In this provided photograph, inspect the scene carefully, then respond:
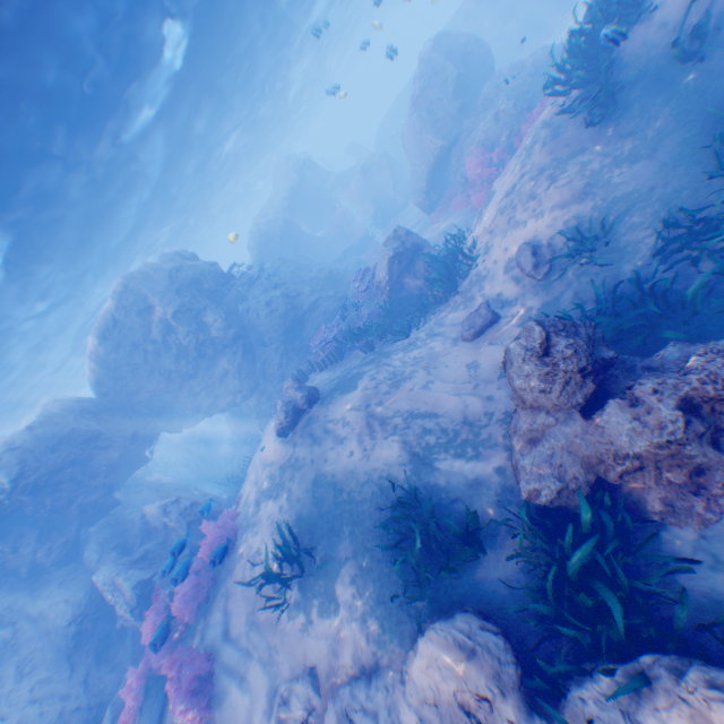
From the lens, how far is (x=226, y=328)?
52.5 feet

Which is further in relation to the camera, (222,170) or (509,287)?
(222,170)

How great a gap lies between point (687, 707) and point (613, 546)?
1757 mm

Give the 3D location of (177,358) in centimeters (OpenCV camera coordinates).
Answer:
(-802, -17, 1569)

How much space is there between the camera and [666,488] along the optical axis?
460 cm

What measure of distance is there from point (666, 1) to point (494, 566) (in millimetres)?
11959

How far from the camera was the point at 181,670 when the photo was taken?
304 inches

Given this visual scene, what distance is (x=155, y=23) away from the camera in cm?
1153

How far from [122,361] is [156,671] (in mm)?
10990

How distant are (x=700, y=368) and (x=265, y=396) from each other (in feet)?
53.0

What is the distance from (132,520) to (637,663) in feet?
47.5

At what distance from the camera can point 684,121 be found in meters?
7.40

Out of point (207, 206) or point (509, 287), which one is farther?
point (207, 206)

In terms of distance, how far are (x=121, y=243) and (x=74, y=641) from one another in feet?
62.6

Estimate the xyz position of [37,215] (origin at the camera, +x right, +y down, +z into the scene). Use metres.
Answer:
(-11.39, -5.15, 12.72)

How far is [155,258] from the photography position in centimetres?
2886

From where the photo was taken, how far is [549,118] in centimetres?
1007

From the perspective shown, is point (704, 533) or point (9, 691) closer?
point (704, 533)

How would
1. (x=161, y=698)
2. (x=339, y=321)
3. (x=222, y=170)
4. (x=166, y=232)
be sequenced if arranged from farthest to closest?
(x=222, y=170)
(x=166, y=232)
(x=339, y=321)
(x=161, y=698)

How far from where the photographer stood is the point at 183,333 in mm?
15617

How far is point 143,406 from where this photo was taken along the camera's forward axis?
16328mm

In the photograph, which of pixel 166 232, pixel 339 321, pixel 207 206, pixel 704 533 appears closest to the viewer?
pixel 704 533

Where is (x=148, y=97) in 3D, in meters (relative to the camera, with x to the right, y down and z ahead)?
(-8.16, -10.11, 13.85)
